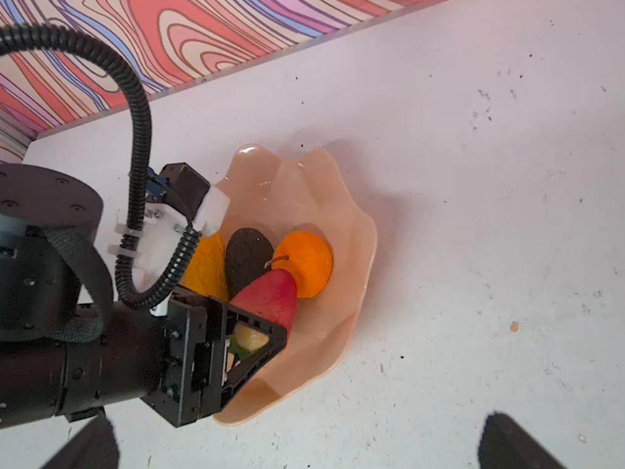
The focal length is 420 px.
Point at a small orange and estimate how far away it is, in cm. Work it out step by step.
Location: (301, 254)
Opposite edges: (283, 238), (326, 284)
Span in the image = √((326 − 283)² + (284 − 238)²) = 63 px
True span ≈ 5.5 cm
Depth = focal length × true span / span in the image = 420 × 5.5 / 63 = 36.7 cm
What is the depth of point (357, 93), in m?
0.513
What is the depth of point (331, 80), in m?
0.544
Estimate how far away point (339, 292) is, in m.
0.371
